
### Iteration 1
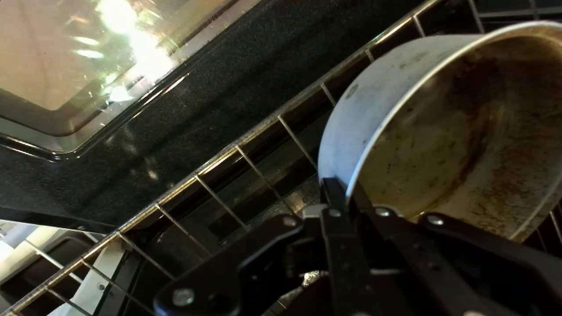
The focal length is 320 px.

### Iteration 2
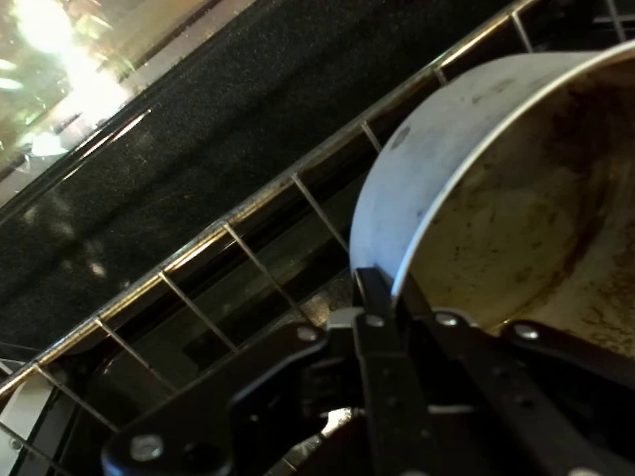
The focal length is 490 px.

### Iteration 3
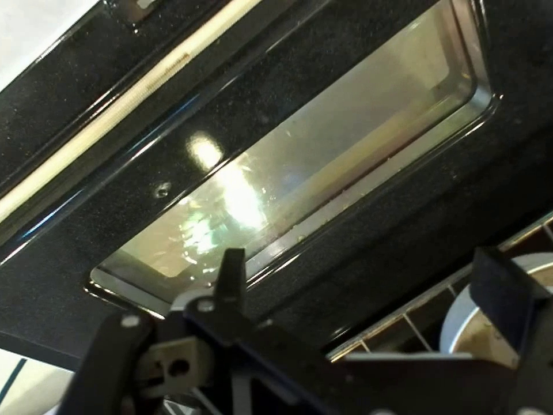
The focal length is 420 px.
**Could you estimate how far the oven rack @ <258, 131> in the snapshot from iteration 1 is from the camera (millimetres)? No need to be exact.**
about 237mm

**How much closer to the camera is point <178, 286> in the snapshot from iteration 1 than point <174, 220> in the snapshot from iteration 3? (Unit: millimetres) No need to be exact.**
350mm

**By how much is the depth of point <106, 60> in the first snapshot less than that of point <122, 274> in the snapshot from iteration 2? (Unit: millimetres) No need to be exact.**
102mm

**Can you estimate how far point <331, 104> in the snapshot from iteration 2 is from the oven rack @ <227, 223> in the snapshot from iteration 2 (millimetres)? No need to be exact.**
about 212mm

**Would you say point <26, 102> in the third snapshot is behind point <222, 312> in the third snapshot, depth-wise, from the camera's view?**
yes

